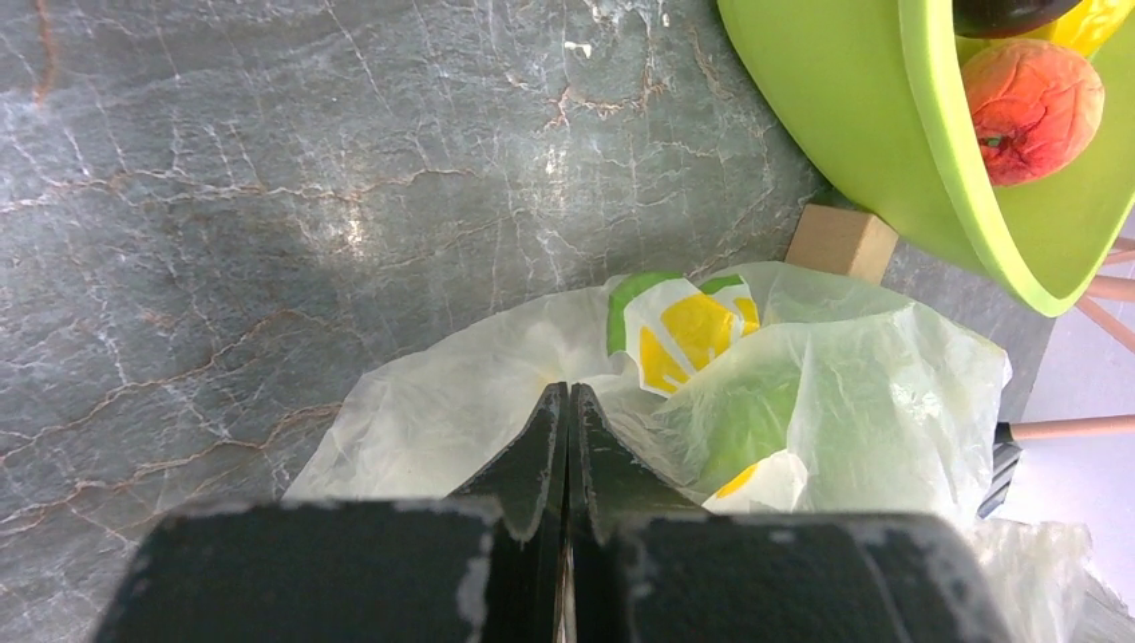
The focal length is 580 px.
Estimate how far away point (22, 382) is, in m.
0.108
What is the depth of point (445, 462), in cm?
15.1
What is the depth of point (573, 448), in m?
0.103
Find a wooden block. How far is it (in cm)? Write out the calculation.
Position in the image: (845, 240)
Opposite edges: (795, 230), (891, 253)
Span in the image = sqrt((891 - 795)**2 + (253 - 230)**2) = 99 px
Actual span ~ 4.0 cm
Depth = focal length * actual span / span in the image = 580 * 4.0 / 99 = 23.4 cm
